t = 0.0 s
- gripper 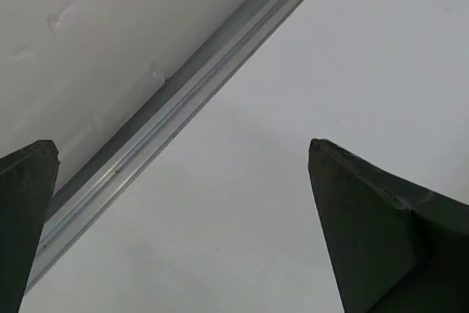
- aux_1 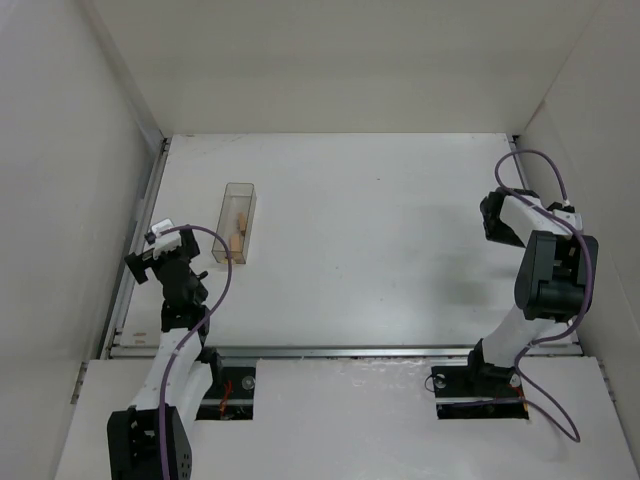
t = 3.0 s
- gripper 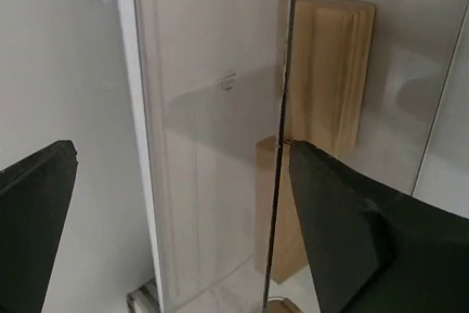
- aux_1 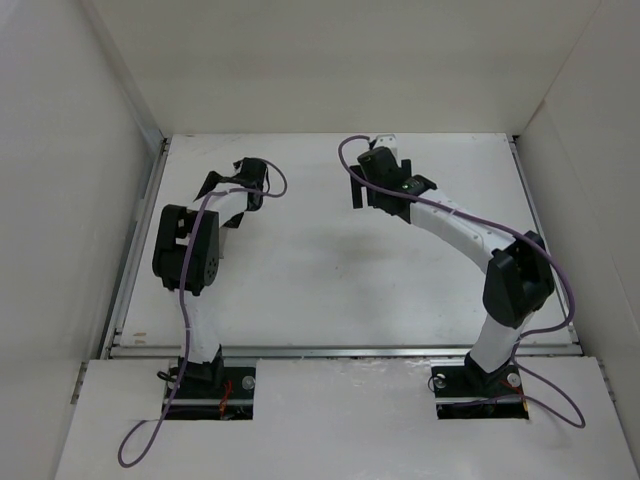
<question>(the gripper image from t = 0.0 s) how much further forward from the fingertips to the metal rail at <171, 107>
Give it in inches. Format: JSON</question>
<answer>{"estimate_in": 6.3}</answer>
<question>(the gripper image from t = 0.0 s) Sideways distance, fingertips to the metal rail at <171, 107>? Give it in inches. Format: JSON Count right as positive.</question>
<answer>{"right_in": -0.6}</answer>
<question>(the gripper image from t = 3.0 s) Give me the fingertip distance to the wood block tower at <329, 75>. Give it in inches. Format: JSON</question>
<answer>{"estimate_in": 2.5}</answer>
